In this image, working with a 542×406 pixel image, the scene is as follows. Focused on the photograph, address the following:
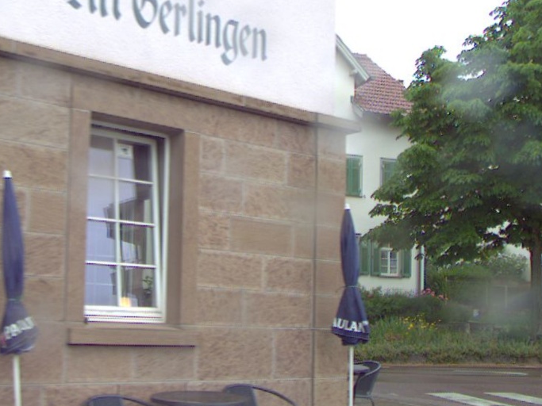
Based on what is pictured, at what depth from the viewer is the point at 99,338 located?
210 inches

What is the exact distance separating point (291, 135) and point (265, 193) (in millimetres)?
551

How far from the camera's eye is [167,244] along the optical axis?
6037 millimetres

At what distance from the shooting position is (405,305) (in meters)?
25.6

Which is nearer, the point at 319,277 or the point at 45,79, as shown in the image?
the point at 45,79

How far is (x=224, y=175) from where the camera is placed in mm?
6314

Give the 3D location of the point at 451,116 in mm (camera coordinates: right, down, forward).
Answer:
(4263, -1972, 20511)

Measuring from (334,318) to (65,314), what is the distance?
2.43 metres

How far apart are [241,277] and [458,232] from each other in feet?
50.6

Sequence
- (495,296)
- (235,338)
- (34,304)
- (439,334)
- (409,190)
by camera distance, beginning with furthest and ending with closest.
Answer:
(495,296) → (409,190) → (439,334) → (235,338) → (34,304)

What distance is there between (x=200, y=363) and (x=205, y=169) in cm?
146

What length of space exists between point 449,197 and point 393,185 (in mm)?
2780

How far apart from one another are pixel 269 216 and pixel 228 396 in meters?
1.48

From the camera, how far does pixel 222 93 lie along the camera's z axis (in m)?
6.26

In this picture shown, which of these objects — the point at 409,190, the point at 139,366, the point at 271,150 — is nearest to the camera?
the point at 139,366

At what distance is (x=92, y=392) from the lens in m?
5.22

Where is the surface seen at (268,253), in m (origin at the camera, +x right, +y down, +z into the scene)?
(-0.03, 0.40, 6.59)

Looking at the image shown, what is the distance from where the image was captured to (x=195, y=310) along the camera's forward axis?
19.8 ft

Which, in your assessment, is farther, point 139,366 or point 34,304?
point 139,366

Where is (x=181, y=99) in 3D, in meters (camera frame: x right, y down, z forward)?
(-0.70, -0.77, 6.14)

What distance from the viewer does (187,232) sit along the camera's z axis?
5995mm

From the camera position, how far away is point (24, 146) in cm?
512

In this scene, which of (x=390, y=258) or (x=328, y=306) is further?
(x=390, y=258)
